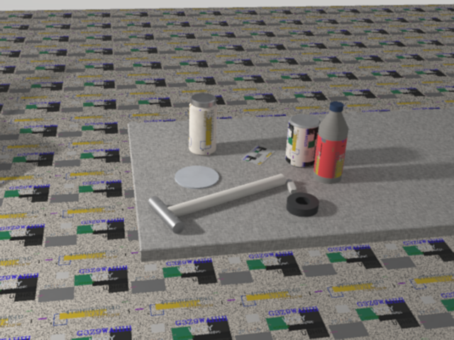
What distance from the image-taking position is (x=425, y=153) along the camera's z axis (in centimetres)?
154.7

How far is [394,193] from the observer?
4.496 ft

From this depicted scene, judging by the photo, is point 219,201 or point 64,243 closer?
point 219,201

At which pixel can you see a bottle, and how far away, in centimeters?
[331, 146], 135.1 centimeters

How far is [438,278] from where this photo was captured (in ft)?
7.791

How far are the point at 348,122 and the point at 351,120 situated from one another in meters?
0.018

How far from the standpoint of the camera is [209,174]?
4.624 feet

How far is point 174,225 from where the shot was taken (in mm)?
1196

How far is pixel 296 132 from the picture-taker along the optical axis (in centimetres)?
141.6

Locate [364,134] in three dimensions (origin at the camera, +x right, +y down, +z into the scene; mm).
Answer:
(365, -93, 1629)

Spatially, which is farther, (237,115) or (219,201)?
(237,115)

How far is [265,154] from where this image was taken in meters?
1.513

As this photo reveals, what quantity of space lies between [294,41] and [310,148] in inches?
143.38

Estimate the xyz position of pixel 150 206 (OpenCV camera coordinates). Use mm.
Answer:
(-159, 76, 1274)

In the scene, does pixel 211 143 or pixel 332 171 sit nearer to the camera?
pixel 332 171

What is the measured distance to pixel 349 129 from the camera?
1652 mm

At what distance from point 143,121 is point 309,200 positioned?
2.337 m

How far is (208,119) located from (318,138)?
26.1 centimetres
